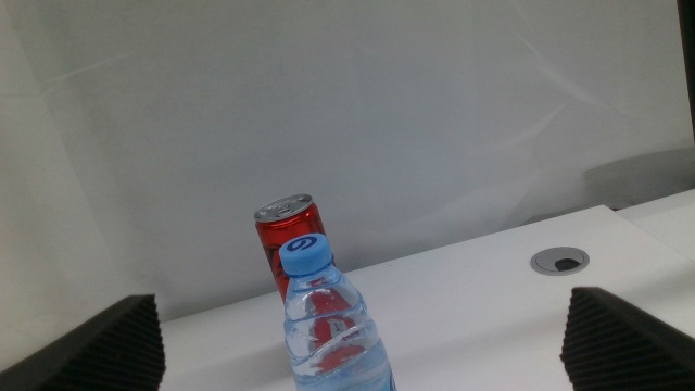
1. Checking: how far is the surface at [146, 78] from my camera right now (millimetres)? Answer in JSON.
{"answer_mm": 544}
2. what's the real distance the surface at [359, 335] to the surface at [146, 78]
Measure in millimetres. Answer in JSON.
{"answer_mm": 397}
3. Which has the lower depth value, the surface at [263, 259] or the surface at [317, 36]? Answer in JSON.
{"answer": "surface at [317, 36]"}
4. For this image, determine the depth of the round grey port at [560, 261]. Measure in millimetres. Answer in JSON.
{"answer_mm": 517}
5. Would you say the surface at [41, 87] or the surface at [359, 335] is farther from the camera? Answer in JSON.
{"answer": "surface at [41, 87]"}
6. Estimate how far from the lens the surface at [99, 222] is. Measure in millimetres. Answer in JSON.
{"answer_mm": 591}
